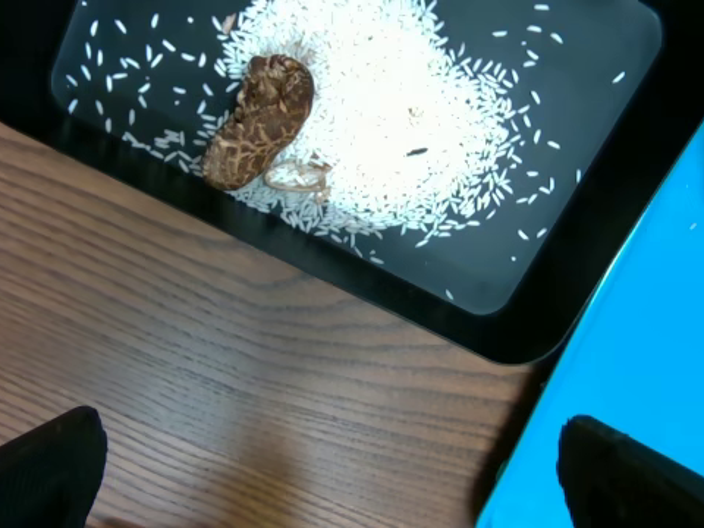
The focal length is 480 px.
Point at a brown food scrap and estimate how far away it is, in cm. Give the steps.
Location: (255, 119)
Endpoints: (229, 189), (293, 59)
Span in the image = √((293 − 229)² + (189 − 59)²) = 145 px
Actual span ≈ 6.1 cm
Distance = focal length × actual span / span in the image = 480 × 6.1 / 145 = 20.2 cm
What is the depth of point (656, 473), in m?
0.070
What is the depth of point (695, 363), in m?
0.263
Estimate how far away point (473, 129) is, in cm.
22.8
